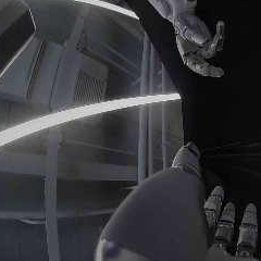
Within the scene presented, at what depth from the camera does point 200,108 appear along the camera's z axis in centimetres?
134.4

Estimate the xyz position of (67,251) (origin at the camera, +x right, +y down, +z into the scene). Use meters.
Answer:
(-0.968, 1.256, 1.769)

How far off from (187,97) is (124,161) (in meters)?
1.202

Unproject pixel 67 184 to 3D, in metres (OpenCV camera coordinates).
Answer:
(-0.843, 0.521, 1.880)

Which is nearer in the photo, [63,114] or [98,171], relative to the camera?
[63,114]

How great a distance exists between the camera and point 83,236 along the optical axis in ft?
6.258

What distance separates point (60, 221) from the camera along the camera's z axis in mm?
1808

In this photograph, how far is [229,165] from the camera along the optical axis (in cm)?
89.8

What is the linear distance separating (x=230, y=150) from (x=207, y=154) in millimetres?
248

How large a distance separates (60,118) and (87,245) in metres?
1.461

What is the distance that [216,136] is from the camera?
3.734 feet

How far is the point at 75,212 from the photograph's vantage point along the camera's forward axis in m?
1.865

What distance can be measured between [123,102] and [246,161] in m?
1.311

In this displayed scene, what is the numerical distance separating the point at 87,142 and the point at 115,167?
1.579 ft

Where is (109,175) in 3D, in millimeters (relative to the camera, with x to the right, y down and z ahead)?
(-310, 490, 2079)

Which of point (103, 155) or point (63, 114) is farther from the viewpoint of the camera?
point (103, 155)

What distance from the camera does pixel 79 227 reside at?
6.259 feet

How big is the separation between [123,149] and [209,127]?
1365 mm

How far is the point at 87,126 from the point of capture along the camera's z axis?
2042mm

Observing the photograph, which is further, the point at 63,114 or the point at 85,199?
the point at 85,199

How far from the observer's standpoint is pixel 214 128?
116.1 cm
